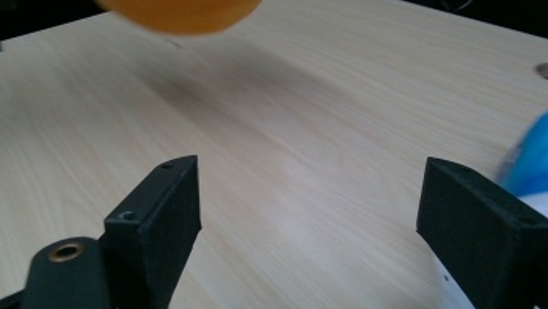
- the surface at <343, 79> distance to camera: 36.2 centimeters.
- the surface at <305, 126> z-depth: 30.3 centimeters.
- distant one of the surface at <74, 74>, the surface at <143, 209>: The surface at <74, 74>.
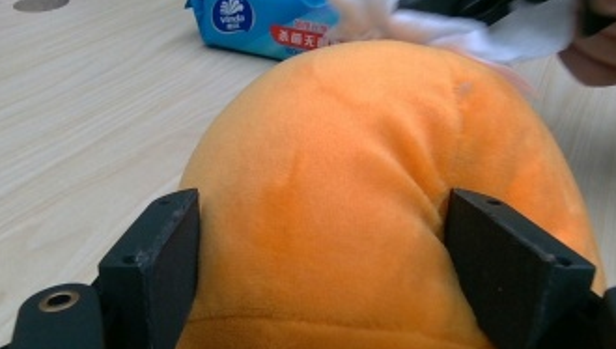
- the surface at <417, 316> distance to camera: 7.4 centimeters.
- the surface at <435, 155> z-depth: 9.2 centimeters.
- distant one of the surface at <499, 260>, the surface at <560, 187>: The surface at <560, 187>.
